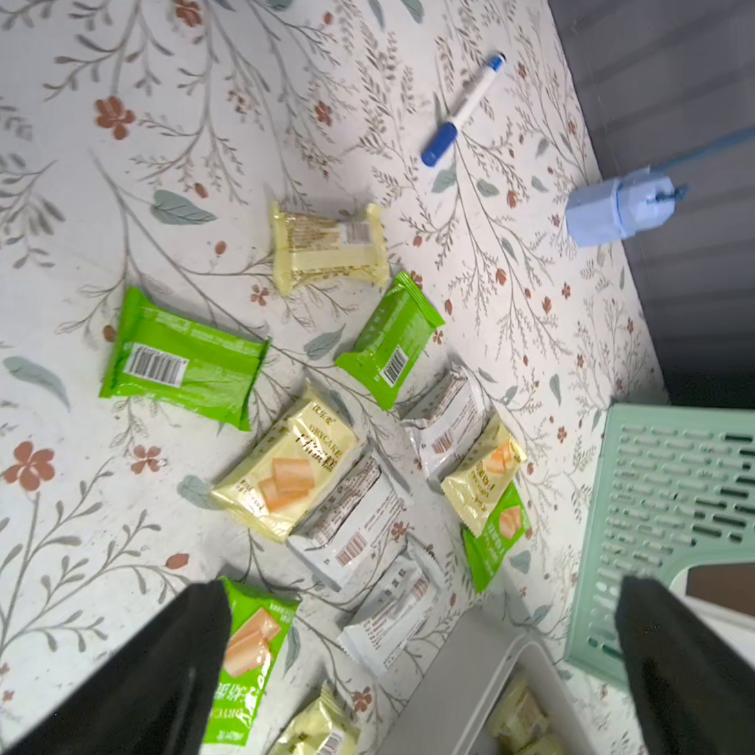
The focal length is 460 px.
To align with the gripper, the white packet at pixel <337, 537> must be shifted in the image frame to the right.
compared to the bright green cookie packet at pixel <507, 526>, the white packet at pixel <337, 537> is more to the left in this shot.
